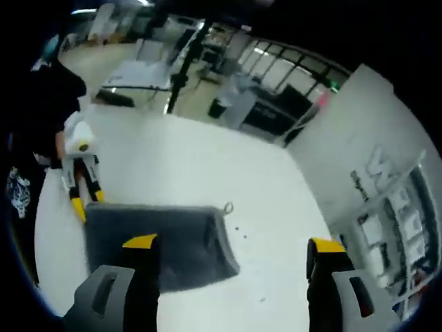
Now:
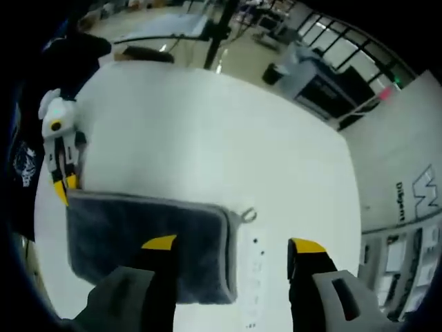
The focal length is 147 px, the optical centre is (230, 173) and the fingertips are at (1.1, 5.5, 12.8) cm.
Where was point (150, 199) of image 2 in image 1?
[152, 206]
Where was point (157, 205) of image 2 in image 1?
[160, 210]
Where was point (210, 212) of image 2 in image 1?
[204, 211]
